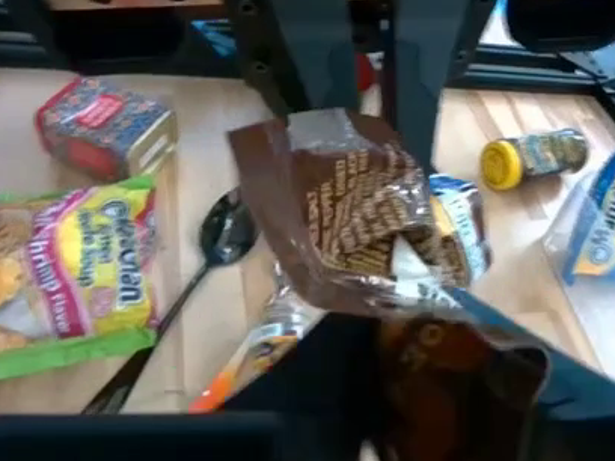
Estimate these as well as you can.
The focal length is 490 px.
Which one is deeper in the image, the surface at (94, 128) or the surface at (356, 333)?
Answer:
Farther: the surface at (94, 128)
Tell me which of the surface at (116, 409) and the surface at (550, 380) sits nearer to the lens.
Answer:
The surface at (550, 380) is closest.
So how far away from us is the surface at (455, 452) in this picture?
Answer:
Approximately 7.3cm.
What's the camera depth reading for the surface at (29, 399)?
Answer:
The camera is 31.4cm from the surface at (29, 399).
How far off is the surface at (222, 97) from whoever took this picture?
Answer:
The camera is 50.8cm from the surface at (222, 97).
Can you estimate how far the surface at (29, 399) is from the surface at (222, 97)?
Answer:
Straight line: 31.6cm.
